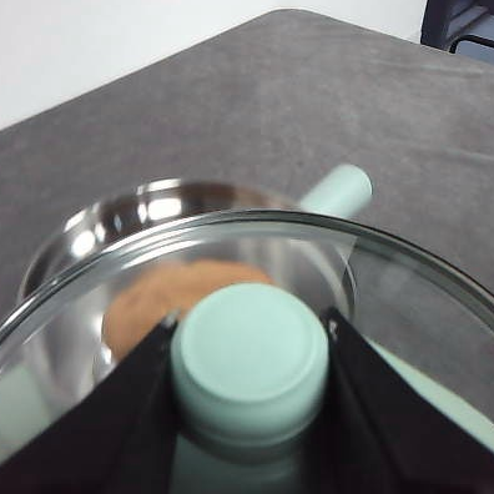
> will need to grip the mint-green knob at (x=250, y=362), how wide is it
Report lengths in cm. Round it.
3
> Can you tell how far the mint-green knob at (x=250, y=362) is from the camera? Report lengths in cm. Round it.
10
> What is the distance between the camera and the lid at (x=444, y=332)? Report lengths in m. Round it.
0.17
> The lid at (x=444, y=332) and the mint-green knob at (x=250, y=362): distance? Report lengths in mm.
87
